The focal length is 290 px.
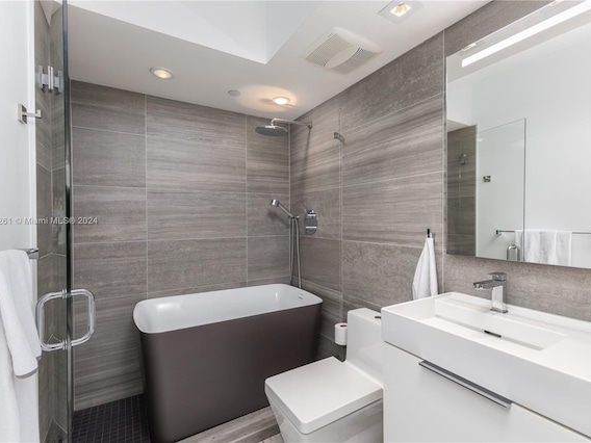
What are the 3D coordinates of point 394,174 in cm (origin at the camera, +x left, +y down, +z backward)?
(-66, -31, -191)

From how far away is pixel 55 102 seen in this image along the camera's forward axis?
1.21 m

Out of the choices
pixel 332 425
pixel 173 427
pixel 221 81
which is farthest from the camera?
pixel 221 81

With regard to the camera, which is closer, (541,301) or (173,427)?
(541,301)

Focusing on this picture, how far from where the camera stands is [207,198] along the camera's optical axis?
2682 millimetres

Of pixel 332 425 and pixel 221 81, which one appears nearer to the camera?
pixel 332 425

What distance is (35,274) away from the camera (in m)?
1.18

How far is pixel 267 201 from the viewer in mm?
2989

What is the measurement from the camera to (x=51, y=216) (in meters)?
1.23

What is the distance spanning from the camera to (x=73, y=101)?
220cm

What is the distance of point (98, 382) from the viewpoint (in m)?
2.26

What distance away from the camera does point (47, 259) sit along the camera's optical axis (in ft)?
4.16

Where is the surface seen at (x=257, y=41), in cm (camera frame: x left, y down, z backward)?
(25, -120, -192)

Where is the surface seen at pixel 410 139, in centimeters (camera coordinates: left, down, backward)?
(-72, -51, -180)

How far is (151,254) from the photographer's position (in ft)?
8.05

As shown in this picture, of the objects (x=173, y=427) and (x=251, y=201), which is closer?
(x=173, y=427)

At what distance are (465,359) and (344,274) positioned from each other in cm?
136

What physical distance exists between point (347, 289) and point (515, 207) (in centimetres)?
132

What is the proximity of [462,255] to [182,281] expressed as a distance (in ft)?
7.18

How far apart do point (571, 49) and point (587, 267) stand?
870 millimetres

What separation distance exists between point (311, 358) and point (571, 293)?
1.75 metres

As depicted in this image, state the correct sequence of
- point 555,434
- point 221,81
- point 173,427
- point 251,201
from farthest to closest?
point 251,201, point 221,81, point 173,427, point 555,434

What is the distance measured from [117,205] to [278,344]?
169 centimetres
